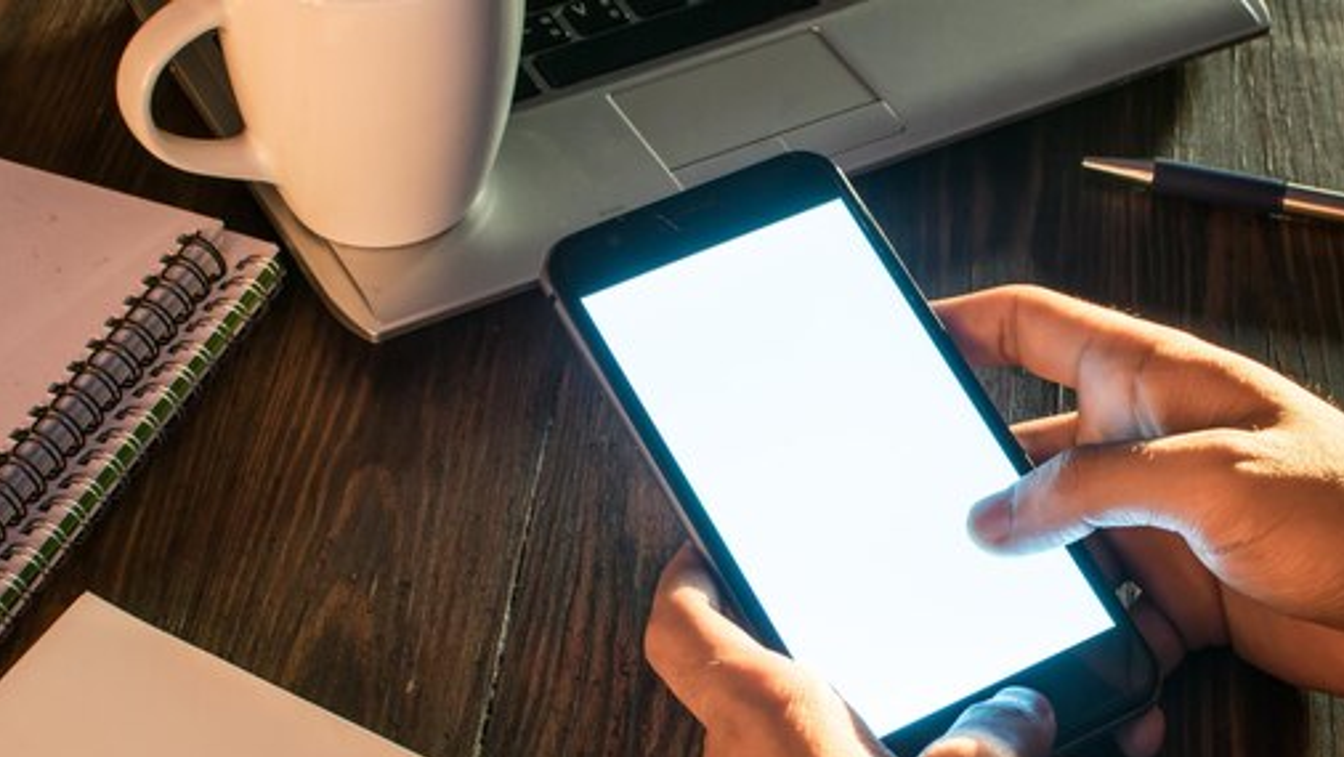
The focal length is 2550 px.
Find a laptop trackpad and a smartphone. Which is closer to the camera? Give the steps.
Laptop trackpad: pixel (758, 104), depth ≈ 72.9 cm
Smartphone: pixel (835, 452), depth ≈ 63.4 cm
Compare the depths: 63.4 < 72.9
Closer to the camera: smartphone
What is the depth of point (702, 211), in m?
0.649
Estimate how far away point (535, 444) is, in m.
0.679
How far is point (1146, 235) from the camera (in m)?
0.724
